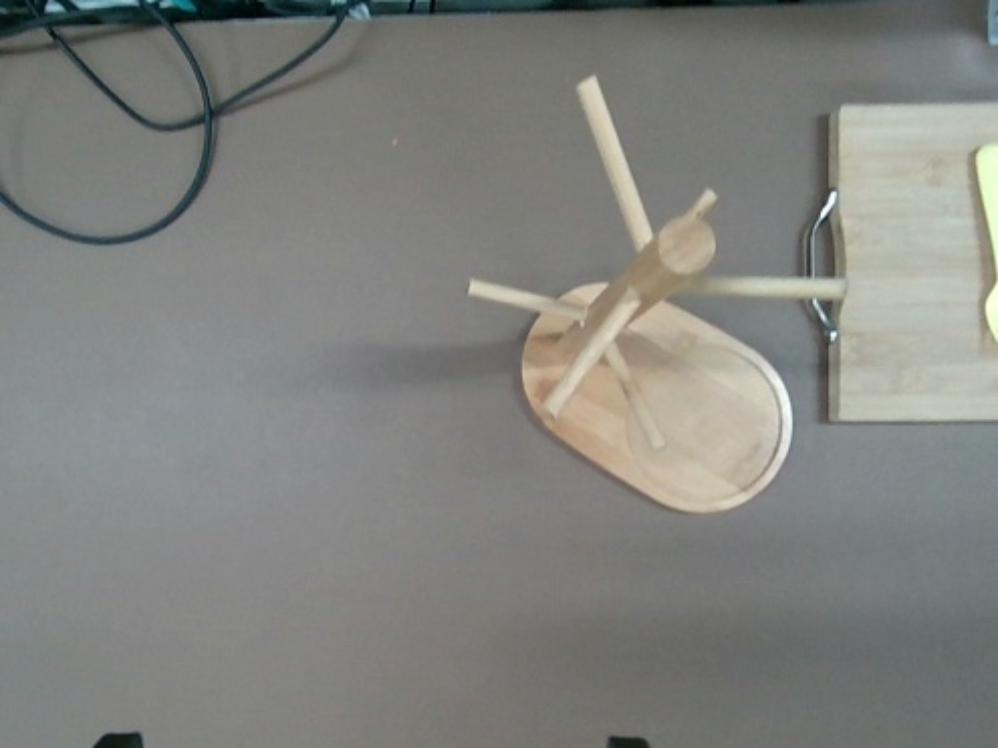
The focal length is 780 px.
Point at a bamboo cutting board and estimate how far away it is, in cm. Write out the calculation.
Pixel: (912, 357)
Endpoints: (945, 105), (945, 420)
Apparent size = 420 - 105 = 315 px
Real size ≈ 23.6 cm
Depth = focal length · real size / apparent size = 780 · 23.6 / 315 = 58.4 cm
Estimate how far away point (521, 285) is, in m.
0.610
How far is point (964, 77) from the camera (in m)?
0.595
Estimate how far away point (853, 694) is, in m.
0.610
